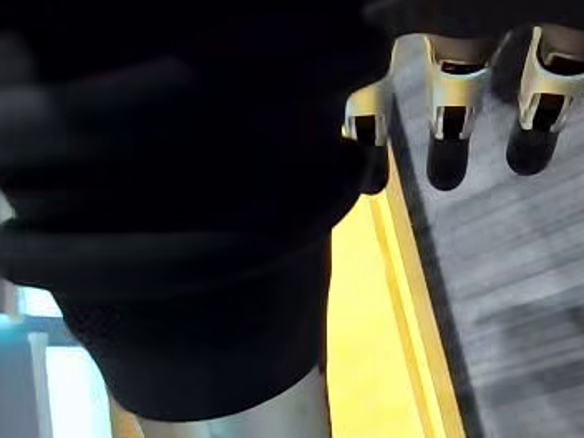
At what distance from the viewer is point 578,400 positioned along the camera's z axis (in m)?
0.52

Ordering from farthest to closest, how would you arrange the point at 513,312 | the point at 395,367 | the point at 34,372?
the point at 34,372 > the point at 513,312 > the point at 395,367

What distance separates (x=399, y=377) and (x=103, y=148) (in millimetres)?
432

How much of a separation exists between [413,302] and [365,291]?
5.0cm

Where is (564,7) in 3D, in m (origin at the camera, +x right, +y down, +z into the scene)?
(0.041, -0.032, 0.076)

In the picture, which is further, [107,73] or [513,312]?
[513,312]

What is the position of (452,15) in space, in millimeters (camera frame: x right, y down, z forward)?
(23, -29, 74)

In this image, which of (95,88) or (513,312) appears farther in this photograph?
(513,312)

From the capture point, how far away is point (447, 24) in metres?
0.08

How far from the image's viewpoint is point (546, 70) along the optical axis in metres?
0.13

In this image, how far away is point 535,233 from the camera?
59.2cm

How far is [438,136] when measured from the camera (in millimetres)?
180

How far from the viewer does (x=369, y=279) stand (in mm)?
479

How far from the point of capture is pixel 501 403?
0.57 m

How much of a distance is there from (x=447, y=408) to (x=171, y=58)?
1.458 ft

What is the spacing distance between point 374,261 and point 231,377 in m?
0.43

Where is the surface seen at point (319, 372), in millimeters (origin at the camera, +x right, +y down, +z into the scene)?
(4, 21, 67)

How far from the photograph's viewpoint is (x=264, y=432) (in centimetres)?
6.1

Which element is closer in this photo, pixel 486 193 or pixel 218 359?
pixel 218 359

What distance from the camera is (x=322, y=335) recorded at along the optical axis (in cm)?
6.8

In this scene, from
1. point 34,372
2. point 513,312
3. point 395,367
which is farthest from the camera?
point 34,372

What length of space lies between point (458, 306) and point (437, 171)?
48.5 cm

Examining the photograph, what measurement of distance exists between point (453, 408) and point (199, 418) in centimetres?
43.4
